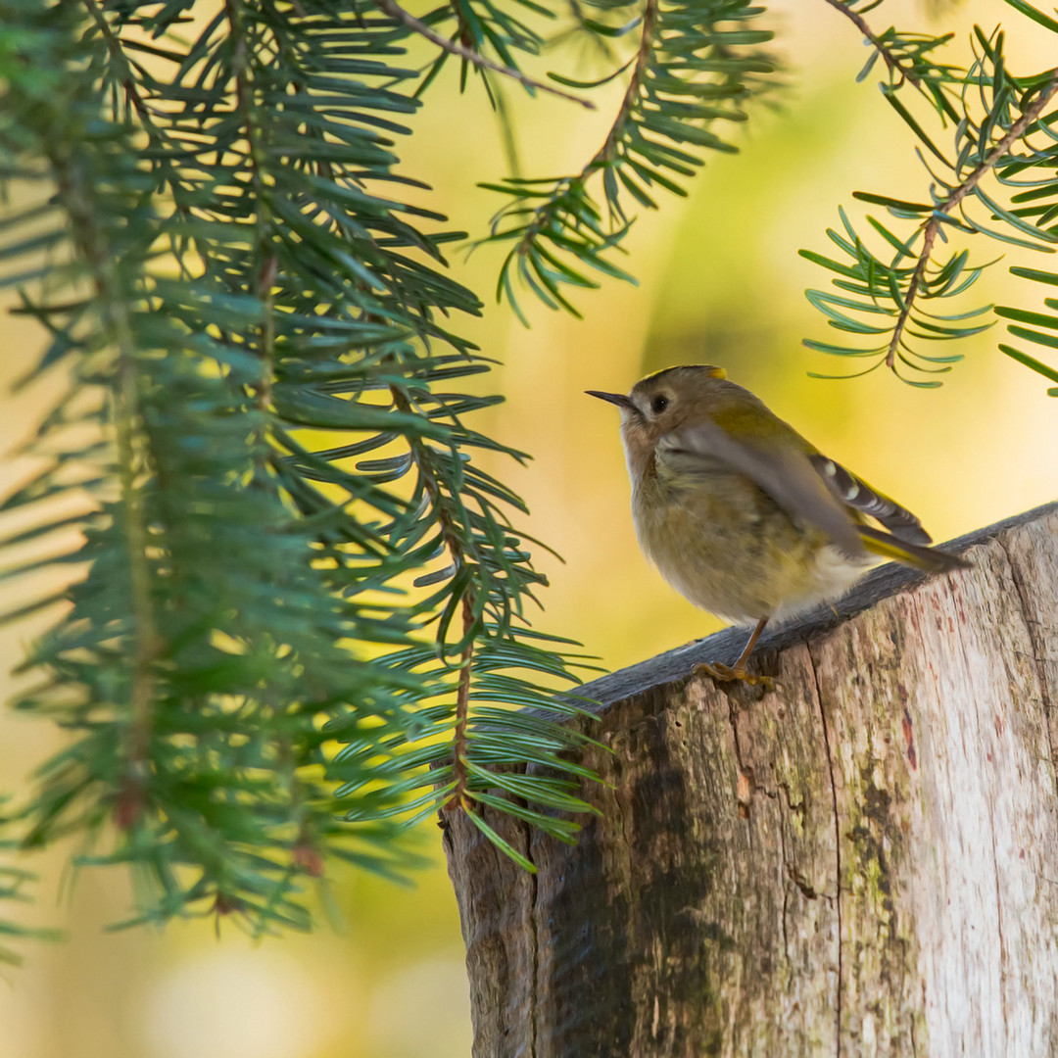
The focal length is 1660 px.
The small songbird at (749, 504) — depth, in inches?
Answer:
14.4
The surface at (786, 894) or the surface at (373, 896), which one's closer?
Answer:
surface at (786, 894)
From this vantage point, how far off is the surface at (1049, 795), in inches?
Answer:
12.1
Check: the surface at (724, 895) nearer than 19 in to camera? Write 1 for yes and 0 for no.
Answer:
1
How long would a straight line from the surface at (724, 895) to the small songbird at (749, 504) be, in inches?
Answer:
4.4
